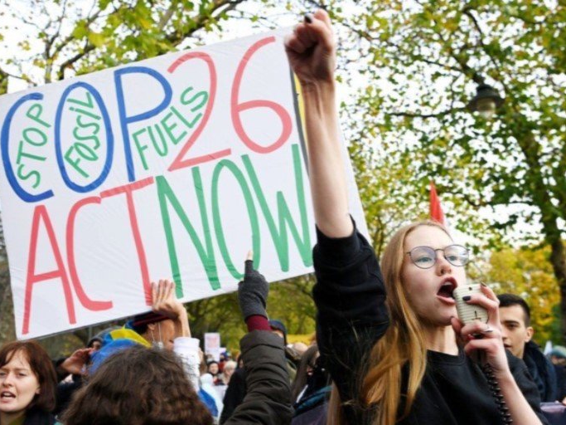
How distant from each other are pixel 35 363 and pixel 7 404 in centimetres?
22

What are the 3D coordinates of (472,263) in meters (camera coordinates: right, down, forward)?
(6.89, 1.85, 29.77)

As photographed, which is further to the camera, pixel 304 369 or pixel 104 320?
pixel 304 369

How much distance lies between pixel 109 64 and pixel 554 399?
661cm

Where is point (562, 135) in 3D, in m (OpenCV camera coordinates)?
(4.44, -1.22, 13.03)

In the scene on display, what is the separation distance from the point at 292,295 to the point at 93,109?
38.0 m

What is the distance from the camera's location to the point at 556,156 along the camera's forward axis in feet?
44.1

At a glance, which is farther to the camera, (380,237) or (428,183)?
(380,237)

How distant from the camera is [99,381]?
176 cm

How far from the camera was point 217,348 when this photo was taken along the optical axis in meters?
21.5

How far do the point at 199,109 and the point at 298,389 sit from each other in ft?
5.87

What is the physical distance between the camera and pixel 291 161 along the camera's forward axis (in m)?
3.69

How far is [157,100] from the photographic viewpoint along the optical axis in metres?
3.82

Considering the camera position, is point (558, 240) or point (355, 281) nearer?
point (355, 281)

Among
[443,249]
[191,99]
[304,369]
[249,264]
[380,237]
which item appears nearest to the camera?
[443,249]

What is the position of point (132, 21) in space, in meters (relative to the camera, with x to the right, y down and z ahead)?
(-1.61, -2.04, 8.76)

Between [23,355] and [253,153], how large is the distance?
1.37 metres

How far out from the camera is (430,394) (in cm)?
208

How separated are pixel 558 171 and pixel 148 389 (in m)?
12.6

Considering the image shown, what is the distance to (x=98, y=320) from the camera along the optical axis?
3445mm

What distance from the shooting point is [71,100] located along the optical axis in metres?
3.81

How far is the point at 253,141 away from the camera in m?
3.75

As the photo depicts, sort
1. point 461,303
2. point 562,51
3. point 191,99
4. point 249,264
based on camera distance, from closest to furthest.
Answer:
point 461,303, point 249,264, point 191,99, point 562,51
